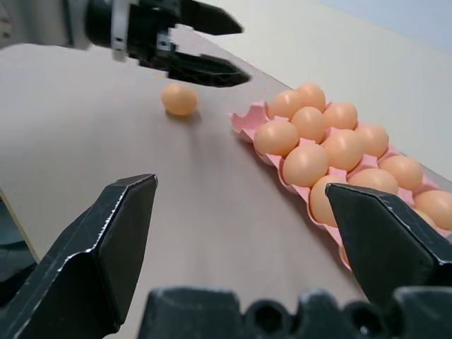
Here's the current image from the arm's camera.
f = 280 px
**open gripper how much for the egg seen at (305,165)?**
Around 4.9 cm across.

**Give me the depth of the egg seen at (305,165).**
The camera is 26.2 cm from the egg seen at (305,165).

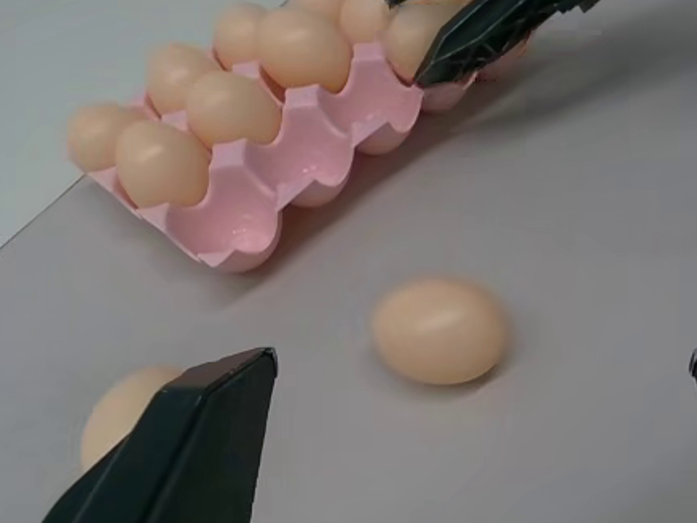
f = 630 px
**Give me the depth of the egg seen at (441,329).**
The camera is 21.5 cm from the egg seen at (441,329).

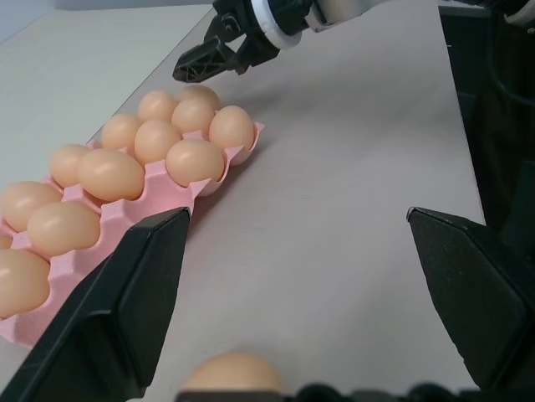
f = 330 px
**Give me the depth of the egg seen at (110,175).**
The camera is 24.4 cm from the egg seen at (110,175).

